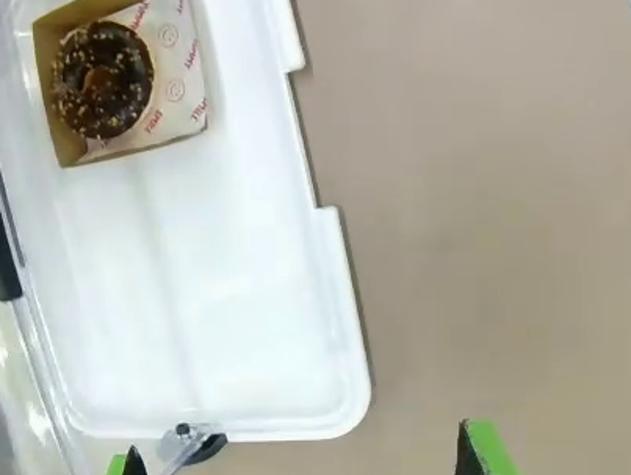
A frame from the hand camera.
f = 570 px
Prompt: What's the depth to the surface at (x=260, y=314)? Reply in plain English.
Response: It's roughly 0.443 m from the lens.

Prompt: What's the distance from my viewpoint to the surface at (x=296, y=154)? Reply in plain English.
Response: That's 0.405 m.

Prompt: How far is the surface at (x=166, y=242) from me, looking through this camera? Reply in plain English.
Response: Depth: 0.451 m.

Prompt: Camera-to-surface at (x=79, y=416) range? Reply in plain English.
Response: I'd say 0.501 m.

